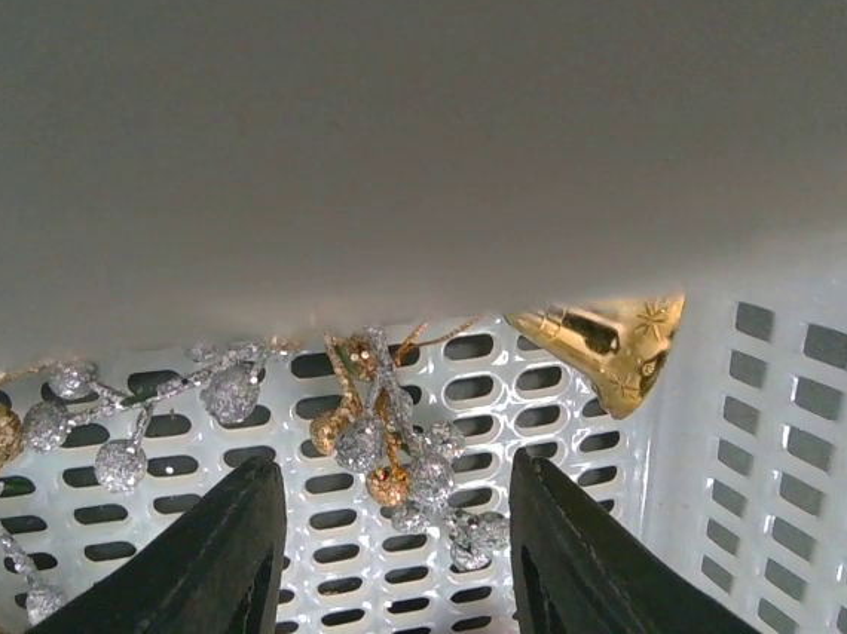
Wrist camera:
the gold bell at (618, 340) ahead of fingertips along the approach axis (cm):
1
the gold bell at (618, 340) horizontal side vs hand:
right
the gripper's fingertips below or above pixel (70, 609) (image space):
above
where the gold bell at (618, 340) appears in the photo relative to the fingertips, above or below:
above
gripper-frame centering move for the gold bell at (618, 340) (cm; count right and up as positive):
[4, 2]
